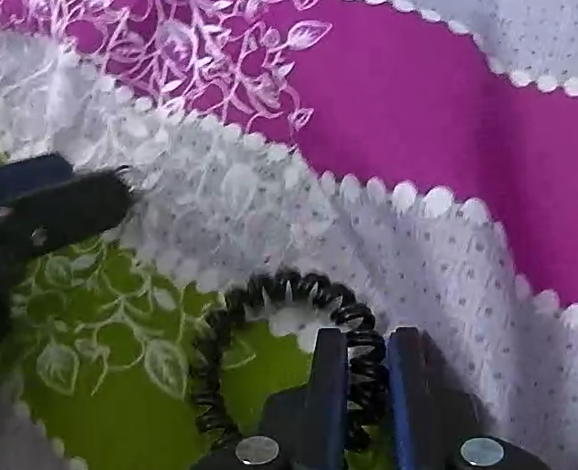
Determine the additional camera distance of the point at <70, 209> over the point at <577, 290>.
about 2.7 centimetres

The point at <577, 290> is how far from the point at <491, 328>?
about 2.6 centimetres

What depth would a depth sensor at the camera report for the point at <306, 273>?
about 14.5 centimetres

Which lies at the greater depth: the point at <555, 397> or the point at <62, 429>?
the point at <62, 429>

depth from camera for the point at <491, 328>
about 11.7 centimetres

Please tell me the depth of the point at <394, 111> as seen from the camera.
about 14.9 centimetres

